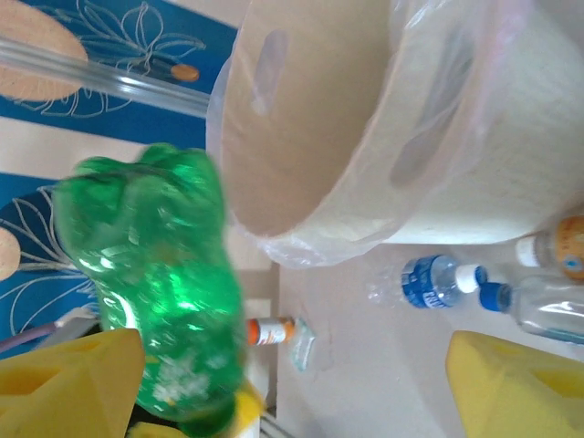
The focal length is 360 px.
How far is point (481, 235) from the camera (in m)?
0.33
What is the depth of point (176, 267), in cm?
13.4
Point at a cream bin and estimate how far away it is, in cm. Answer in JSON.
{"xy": [365, 137], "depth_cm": 17.6}
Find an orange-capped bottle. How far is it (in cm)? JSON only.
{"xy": [269, 330], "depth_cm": 72.8}
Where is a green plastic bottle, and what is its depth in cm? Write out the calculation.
Pixel: (155, 283)
Edge pixels: (100, 307), (235, 278)
Size in pixels = √((235 − 100)² + (307 − 278)²) = 138 px
True size ≈ 5.3 cm
Distance = focal length × true size / size in pixels = 360 × 5.3 / 138 = 13.8 cm
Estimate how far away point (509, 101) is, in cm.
21.5
